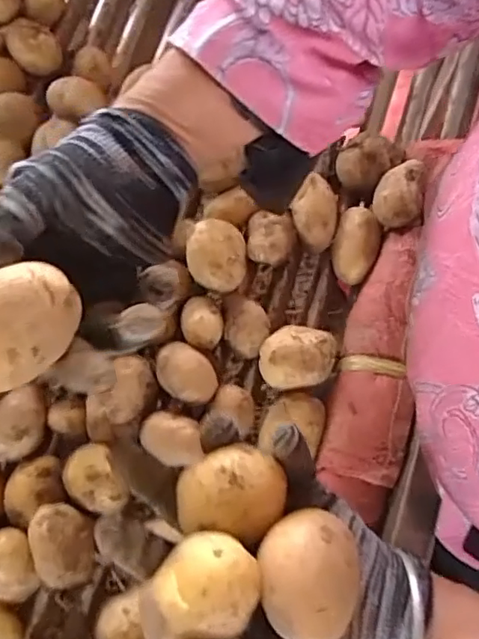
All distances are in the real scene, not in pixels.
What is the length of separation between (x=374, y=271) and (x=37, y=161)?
0.237m

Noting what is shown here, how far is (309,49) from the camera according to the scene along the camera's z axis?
299mm

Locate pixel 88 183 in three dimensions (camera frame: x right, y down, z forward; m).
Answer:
(-0.069, -0.063, 0.283)

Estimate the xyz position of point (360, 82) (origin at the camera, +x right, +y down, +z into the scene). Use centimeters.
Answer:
(6.8, -12.9, 32.3)

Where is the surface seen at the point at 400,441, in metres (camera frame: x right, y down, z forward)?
(0.107, 0.080, 0.379)

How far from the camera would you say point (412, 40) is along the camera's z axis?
338mm

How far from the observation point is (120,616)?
14.75 inches

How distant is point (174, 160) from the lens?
0.311 metres

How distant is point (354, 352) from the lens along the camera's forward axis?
41.0 cm

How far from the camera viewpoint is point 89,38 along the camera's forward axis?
521mm

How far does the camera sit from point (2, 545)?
0.383 metres

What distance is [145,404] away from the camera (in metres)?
0.408

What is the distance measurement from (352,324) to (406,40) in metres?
0.182

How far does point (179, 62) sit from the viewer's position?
0.306 meters
